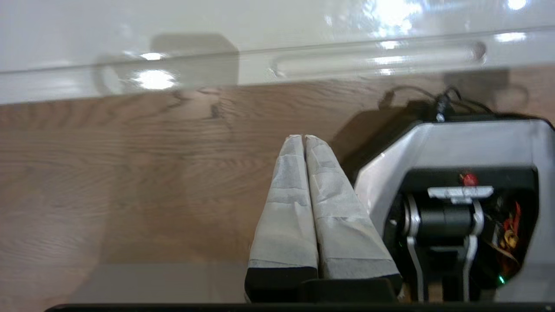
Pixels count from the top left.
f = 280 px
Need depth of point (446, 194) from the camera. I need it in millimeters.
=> 591 millimeters.
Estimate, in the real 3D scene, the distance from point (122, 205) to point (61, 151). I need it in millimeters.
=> 242 millimeters.
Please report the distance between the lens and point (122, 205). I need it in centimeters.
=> 92.6 centimeters.
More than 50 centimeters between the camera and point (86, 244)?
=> Yes.
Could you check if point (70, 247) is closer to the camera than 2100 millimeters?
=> Yes.
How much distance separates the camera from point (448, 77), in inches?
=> 28.9 inches.
